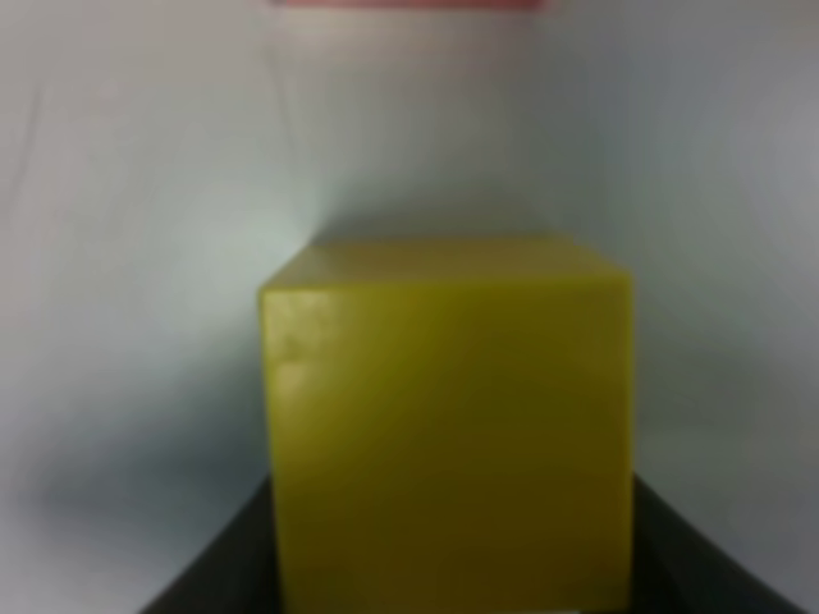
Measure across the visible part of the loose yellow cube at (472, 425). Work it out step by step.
True size ~ 4.3 cm
Edge pixels: (269, 425), (631, 425)
Apparent size = 631 - 269 = 362 px
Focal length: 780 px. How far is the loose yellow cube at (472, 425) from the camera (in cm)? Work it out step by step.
Depth = focal length * true size / apparent size = 780 * 4.3 / 362 = 9.3 cm
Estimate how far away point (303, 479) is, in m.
0.093
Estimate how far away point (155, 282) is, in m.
0.121
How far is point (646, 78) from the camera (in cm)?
11.6
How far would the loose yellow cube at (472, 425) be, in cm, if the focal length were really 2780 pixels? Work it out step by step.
Depth = focal length * true size / apparent size = 2780 * 4.3 / 362 = 33.0 cm
